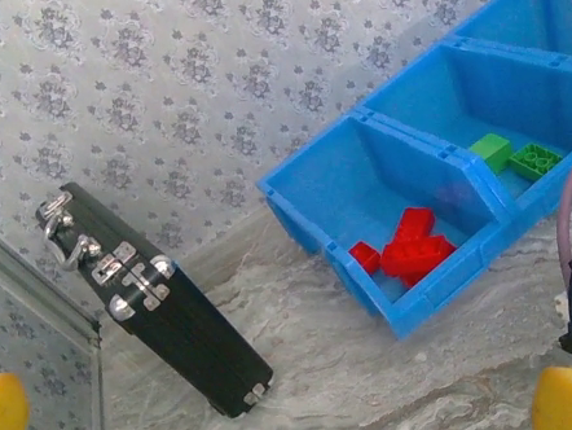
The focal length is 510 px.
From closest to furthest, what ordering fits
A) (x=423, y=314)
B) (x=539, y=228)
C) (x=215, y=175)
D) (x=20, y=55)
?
(x=423, y=314) → (x=539, y=228) → (x=20, y=55) → (x=215, y=175)

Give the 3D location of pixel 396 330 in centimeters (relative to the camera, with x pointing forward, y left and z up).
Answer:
(47.8, -10.3, -10.8)

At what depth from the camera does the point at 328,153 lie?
621 millimetres

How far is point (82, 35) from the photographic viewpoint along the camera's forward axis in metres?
0.60

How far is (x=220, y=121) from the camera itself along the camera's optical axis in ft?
2.32

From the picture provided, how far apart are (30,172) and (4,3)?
21.1cm

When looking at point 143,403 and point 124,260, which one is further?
point 143,403

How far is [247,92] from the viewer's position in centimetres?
69.9

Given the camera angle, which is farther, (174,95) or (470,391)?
(174,95)

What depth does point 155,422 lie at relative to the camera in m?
0.58

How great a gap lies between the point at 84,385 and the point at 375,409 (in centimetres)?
45.6

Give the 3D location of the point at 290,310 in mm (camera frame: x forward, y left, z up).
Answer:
(604, -5, -112)

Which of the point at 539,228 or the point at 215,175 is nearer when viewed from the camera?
the point at 539,228

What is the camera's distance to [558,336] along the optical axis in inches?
17.51

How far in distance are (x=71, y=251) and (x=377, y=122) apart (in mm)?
358

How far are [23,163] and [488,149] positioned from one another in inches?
22.69

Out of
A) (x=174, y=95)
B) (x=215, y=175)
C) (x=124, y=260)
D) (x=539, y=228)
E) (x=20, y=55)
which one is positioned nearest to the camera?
(x=124, y=260)

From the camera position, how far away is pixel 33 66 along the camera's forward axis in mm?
595

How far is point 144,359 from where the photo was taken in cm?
66.2

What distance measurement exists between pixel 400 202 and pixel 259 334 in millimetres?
236

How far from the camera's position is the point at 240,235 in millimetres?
754

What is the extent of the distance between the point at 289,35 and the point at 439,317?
0.41 meters

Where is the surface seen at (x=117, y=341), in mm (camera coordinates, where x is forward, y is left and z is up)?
(715, 240, -179)
